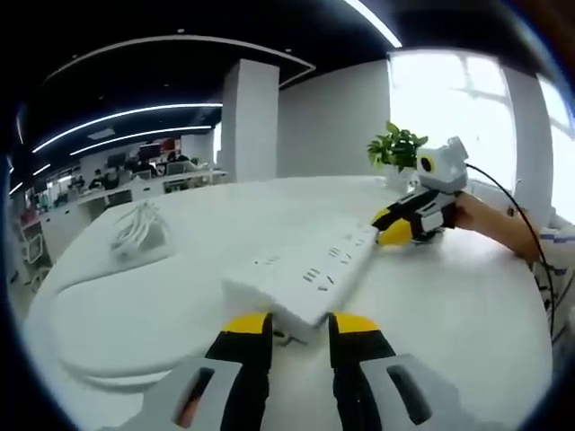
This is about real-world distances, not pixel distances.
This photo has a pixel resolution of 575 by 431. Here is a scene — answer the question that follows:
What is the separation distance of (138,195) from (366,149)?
288.9 centimetres

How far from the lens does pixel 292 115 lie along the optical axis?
3.151 meters

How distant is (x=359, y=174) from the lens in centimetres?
251.5

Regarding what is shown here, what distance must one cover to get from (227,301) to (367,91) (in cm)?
289.8

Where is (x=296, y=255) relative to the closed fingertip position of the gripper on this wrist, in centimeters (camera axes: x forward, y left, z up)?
(4.8, -0.3, 2.4)

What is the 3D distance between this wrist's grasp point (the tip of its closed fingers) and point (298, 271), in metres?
0.031

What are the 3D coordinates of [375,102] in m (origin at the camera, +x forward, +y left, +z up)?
(2.011, -1.061, 1.672)

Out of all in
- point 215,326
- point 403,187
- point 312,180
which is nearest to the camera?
point 215,326

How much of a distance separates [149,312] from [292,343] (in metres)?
0.129

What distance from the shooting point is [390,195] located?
0.689 metres

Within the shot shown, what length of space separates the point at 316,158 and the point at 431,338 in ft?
10.381

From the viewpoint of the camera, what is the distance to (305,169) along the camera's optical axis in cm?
327.5

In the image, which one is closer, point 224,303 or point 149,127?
point 224,303

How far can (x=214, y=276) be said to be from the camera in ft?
0.611

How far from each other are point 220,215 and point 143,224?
7.00 inches

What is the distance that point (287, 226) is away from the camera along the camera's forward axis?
0.332 meters

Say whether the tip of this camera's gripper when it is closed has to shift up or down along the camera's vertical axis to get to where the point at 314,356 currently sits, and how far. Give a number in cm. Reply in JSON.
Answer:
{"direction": "down", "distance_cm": 3.5}

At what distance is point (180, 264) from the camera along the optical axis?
200 millimetres

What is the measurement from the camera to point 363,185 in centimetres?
91.3

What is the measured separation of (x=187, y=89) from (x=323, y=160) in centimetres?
313.8

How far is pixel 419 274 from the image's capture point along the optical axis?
0.187m

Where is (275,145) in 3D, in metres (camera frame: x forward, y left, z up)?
(2.771, 0.331, 1.258)

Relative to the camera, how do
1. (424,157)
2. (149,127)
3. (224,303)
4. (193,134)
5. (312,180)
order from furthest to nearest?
(193,134) > (149,127) > (312,180) > (424,157) > (224,303)

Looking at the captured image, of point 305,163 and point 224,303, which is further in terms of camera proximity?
point 305,163

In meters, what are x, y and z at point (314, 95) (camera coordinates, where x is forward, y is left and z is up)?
(2.669, -0.312, 2.226)

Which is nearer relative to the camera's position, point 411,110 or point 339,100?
point 411,110

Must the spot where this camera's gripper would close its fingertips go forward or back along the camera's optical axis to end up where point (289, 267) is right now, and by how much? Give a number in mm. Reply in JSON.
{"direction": "forward", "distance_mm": 29}
